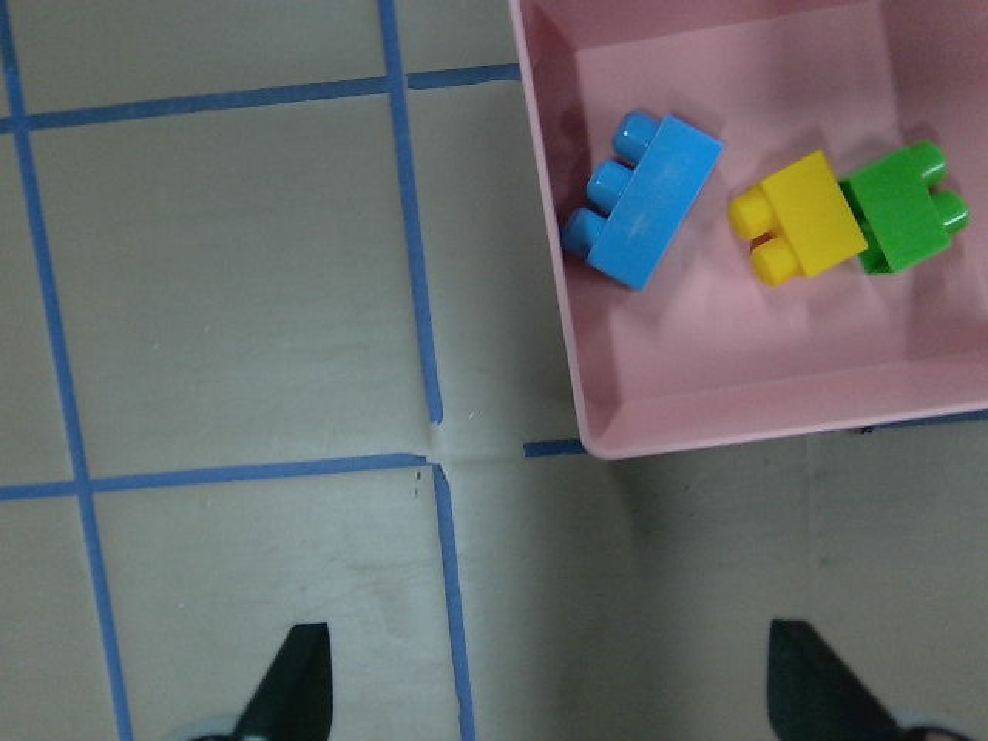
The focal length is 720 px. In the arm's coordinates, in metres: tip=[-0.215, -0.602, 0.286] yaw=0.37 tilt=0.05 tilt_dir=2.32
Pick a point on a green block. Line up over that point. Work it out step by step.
Green block: at (906, 223)
Where the gripper would land: (530, 432)
Offset right in the picture ≈ 0.215 m
Offset up in the picture ≈ 0.124 m
Picture right, in the arm's axes = (cos(yaw), sin(yaw)) = (cos(0.37), sin(0.37)) = (0.932, 0.362)
Picture up, in the arm's axes = (-sin(yaw), cos(yaw)) = (-0.362, 0.932)
Move = offset right * picture right + offset up * picture up = 0.215 * (0.932, 0.362) + 0.124 * (-0.362, 0.932) = (0.155, 0.193) m
New position = tip + move = (-0.215, -0.602) + (0.155, 0.193) = (-0.060, -0.409) m
Distance to move = sqrt(0.155^2 + 0.193^2) = 0.248 m
Lined up before the move (within 0.02 m)? 0.248 >= 0.02, so no
